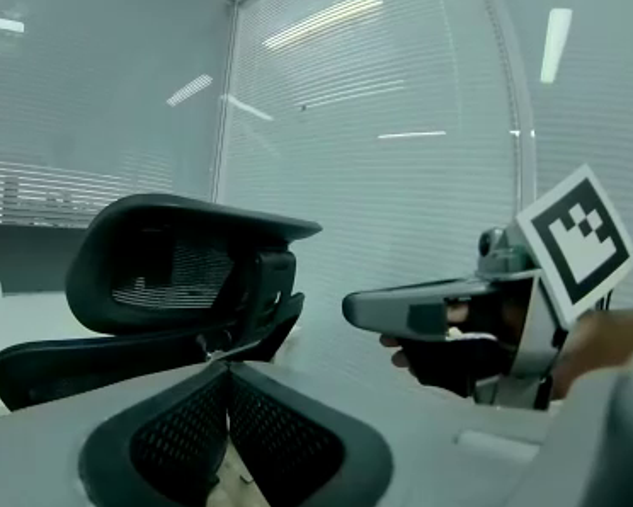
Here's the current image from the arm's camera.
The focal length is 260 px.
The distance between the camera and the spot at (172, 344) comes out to 23 centimetres.
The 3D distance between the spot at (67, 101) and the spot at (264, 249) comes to 98 centimetres.
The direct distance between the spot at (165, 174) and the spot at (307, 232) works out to 93 centimetres.
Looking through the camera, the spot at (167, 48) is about 81 centimetres away.
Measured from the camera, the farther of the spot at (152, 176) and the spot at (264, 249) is the spot at (152, 176).
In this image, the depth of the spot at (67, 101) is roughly 52 centimetres.
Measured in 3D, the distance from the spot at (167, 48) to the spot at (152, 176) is 62 centimetres.
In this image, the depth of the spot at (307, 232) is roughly 31 centimetres.
